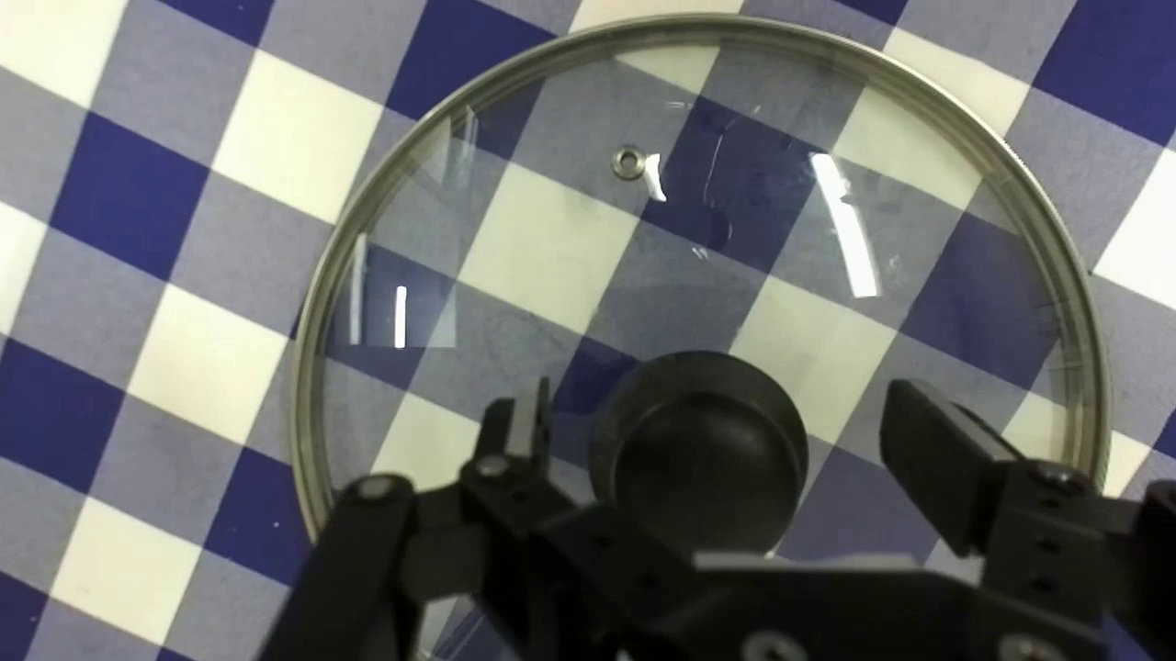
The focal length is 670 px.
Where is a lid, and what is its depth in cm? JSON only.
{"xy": [589, 266], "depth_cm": 21.4}
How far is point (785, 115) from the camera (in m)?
0.205
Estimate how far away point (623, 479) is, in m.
0.171
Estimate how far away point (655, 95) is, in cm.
20.7
